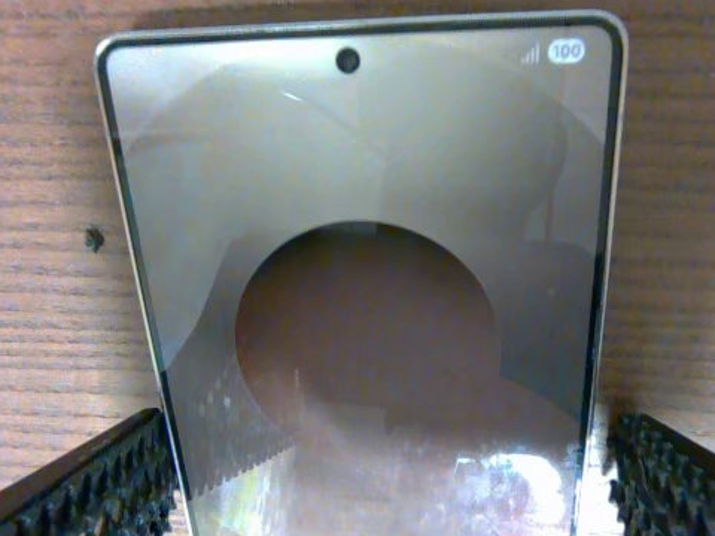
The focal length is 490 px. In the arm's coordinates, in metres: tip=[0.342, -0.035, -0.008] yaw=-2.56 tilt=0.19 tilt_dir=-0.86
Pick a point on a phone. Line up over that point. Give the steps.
Phone: at (365, 161)
Spot straight below the gripper: (403, 439)
Error right in the image ≈ -0.005 m
Error up in the image ≈ 0.054 m
Image right, in the arm's axes = (cos(yaw), sin(yaw)) = (cos(-2.56), sin(-2.56)) = (-0.836, -0.549)
Image up, in the arm's axes = (-sin(yaw), cos(yaw)) = (0.549, -0.836)
Move = error right · image right + error up · image up = -0.005 · (-0.836, -0.549) + 0.054 · (0.549, -0.836) = (0.034, -0.042) m
Target = tip + move = (0.342, -0.035) + (0.034, -0.042) = (0.376, -0.077) m
Distance to move = √(0.034² + (-0.042)²) = 0.054 m
Already lined up (within 0.02 m)? 0.054 ≥ 0.02, so no
